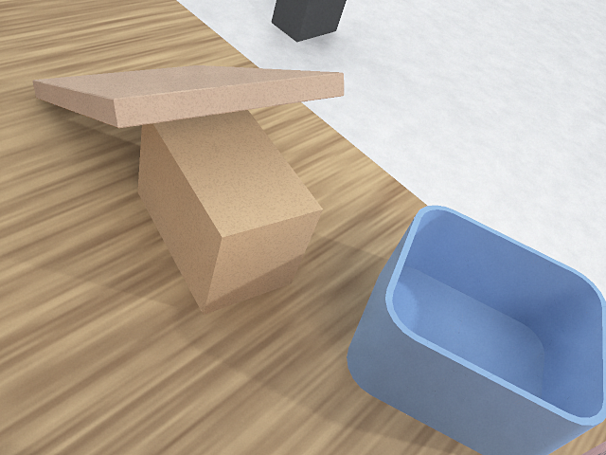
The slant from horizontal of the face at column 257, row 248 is 90 deg.
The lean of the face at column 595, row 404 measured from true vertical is 0 deg.
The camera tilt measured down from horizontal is 45 deg.
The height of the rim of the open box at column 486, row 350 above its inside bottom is 5 cm.
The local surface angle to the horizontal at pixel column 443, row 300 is 0 deg.
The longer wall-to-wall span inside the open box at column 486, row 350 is 10 cm.
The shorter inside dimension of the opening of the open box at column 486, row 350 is 9 cm.
